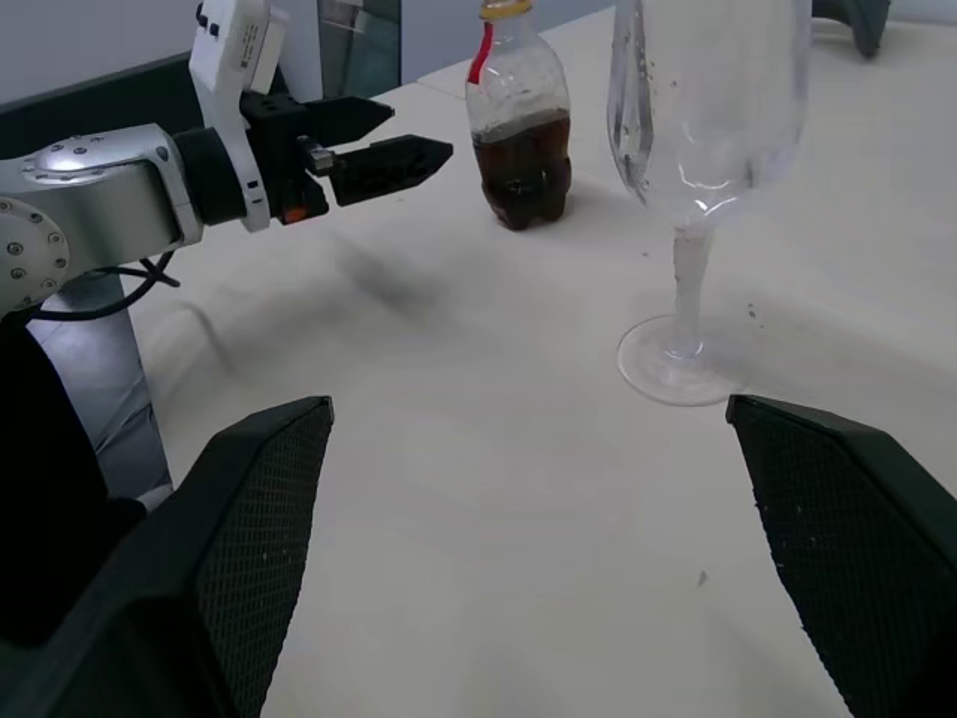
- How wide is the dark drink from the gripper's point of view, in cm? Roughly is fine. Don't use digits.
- Six centimetres
